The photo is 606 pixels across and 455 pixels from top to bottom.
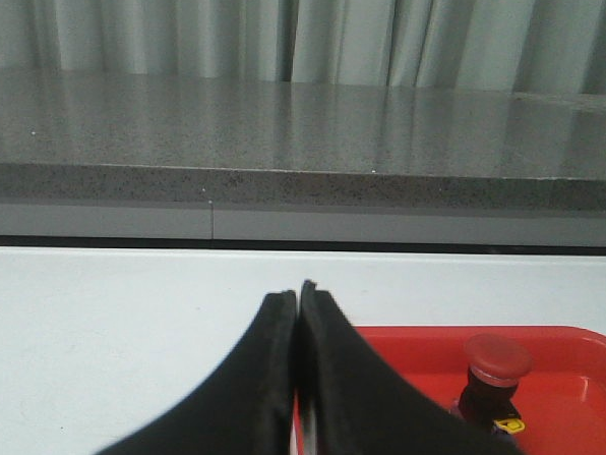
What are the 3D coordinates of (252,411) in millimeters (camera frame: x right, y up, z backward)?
(-7, -25, -69)

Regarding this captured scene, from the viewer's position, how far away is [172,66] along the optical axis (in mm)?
1039

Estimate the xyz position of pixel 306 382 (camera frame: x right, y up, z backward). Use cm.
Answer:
(0.1, -3.0, -9.9)

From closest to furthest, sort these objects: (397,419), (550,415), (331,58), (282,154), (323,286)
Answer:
(397,419) < (550,415) < (323,286) < (282,154) < (331,58)

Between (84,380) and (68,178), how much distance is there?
9.40 inches

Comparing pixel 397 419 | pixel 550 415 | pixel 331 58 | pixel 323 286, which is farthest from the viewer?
pixel 331 58

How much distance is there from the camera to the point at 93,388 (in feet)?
1.21

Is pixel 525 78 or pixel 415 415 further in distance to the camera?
pixel 525 78

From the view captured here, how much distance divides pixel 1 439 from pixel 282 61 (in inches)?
33.91

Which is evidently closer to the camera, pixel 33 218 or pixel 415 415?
pixel 415 415

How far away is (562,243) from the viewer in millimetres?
608

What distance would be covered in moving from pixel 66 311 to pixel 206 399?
0.43 metres

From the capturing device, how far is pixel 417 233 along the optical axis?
591 mm

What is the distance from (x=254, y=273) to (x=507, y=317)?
0.826ft

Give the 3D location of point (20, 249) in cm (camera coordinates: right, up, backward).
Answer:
(-30.8, -2.4, -54.6)

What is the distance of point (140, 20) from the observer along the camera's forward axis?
96.7 centimetres

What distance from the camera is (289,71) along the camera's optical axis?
1042mm

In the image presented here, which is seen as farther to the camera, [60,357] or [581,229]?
[581,229]

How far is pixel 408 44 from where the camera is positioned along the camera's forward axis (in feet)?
3.30

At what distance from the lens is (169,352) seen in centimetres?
40.8

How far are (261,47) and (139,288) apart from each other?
26.16 inches

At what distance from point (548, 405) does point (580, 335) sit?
0.07 metres

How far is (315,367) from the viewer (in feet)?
0.29
